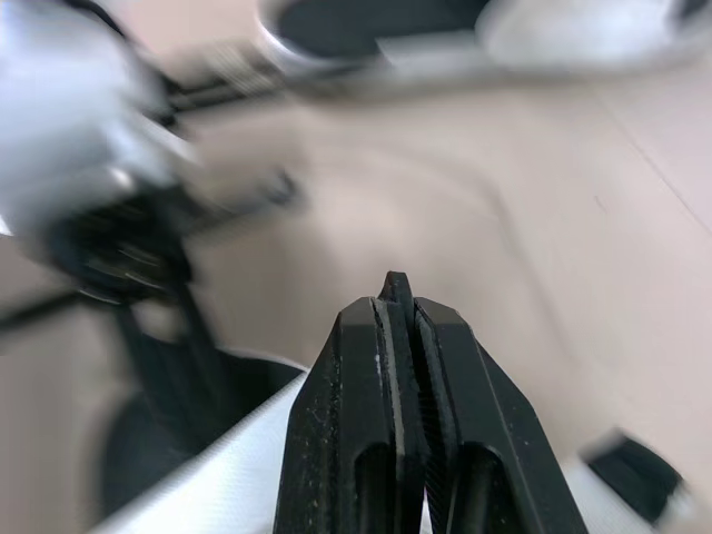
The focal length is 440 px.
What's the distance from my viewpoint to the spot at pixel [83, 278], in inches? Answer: 4.9 in
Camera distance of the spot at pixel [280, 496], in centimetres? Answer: 5.6 cm
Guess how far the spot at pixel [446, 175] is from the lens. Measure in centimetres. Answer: 21.9 cm
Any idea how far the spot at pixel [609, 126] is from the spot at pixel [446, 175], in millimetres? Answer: 103 mm
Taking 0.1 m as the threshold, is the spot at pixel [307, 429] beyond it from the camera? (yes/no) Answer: No
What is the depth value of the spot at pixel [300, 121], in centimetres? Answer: 22.7 cm
